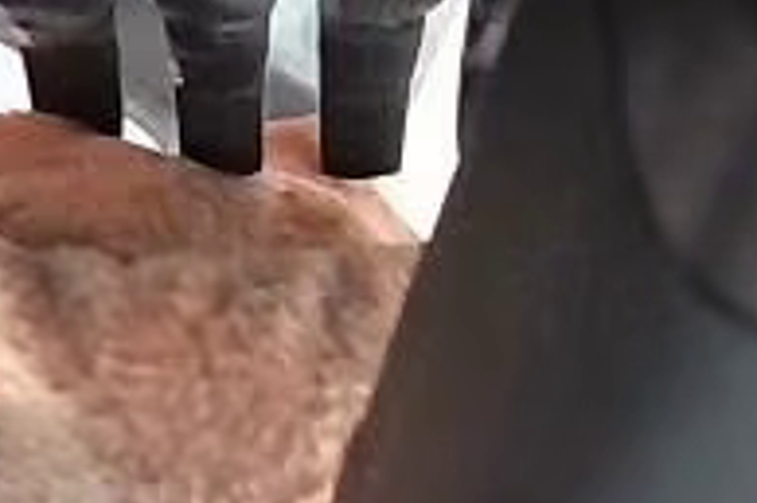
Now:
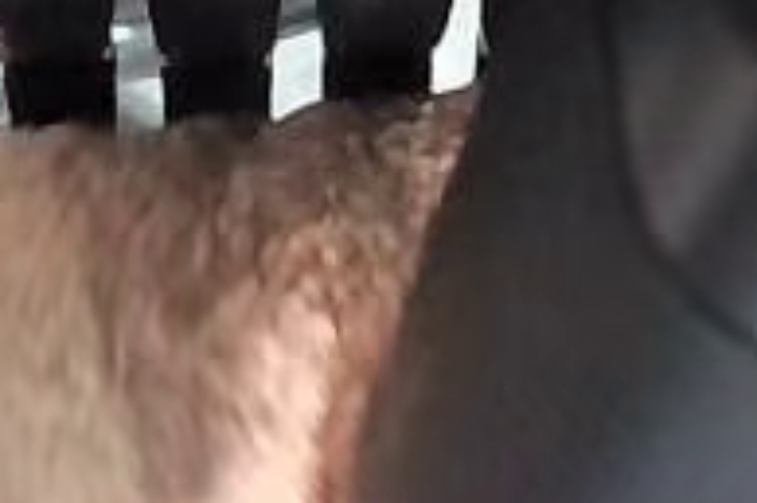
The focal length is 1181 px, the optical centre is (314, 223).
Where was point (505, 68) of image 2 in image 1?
on the gripper
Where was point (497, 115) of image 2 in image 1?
on the gripper
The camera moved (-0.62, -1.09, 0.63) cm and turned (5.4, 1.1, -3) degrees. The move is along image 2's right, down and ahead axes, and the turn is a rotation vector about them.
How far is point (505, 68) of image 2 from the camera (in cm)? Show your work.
Match in image 1: it moves with the camera, so can't triangulate
Depth by eye ≈ 7.1 cm
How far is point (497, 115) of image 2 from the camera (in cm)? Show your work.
Match in image 1: it moves with the camera, so can't triangulate
Depth by eye ≈ 7.1 cm
